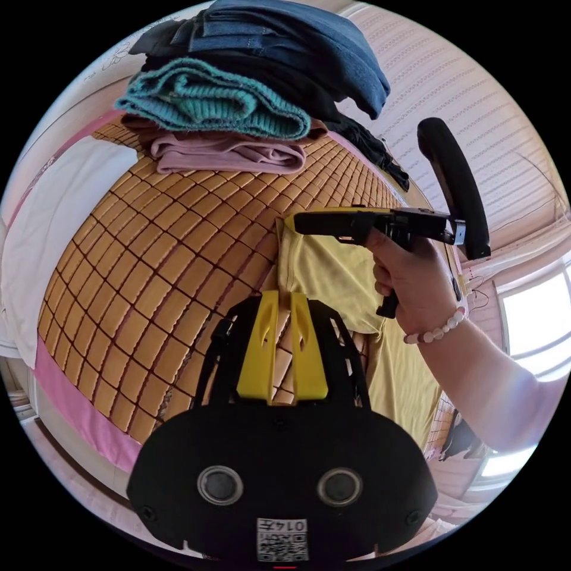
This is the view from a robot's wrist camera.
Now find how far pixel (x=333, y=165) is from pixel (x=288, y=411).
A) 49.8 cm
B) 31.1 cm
A
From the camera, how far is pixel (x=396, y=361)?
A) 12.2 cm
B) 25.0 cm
B
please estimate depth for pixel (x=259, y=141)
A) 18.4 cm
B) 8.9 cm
A
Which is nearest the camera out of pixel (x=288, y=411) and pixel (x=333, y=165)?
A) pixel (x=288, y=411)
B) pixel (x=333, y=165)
A
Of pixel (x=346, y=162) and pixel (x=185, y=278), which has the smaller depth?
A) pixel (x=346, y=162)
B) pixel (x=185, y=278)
B
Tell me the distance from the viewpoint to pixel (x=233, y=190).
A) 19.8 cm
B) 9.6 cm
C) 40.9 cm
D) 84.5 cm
A
